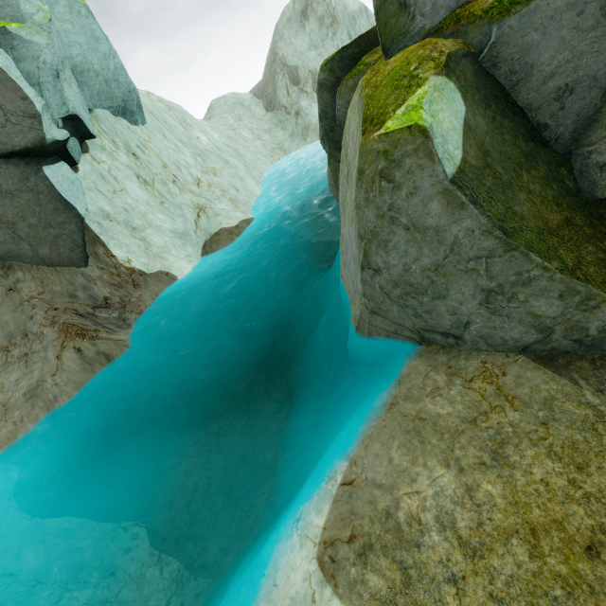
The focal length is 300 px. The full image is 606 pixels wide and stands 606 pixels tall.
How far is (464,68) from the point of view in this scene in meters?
5.44

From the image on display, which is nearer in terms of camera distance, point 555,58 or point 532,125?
point 555,58

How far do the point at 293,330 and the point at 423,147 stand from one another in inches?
477

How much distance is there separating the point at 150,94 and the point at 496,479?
31.4 metres

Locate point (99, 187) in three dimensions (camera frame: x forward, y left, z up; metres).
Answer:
(16.75, 11.23, 6.41)

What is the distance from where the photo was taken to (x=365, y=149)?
577 centimetres

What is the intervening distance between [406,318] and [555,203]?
360cm

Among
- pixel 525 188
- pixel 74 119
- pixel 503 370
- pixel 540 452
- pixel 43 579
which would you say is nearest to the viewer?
pixel 540 452

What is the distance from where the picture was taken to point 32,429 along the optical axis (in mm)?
11492

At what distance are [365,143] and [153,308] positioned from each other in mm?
14046

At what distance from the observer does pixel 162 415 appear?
13.7m

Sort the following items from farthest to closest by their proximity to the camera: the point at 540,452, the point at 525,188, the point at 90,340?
1. the point at 90,340
2. the point at 525,188
3. the point at 540,452

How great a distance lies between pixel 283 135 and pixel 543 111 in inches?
1295

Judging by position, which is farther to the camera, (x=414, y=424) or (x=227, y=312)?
(x=227, y=312)

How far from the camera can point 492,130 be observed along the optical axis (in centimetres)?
564

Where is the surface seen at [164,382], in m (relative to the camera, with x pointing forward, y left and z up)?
(14.05, 6.43, -3.67)

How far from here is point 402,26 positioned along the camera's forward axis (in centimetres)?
659

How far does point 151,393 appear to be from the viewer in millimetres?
13727

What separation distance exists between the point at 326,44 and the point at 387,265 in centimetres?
4108

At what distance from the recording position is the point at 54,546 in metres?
10.2

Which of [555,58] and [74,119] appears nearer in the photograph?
[555,58]

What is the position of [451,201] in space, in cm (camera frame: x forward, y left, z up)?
(540, -264, 181)

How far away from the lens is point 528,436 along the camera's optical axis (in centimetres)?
528
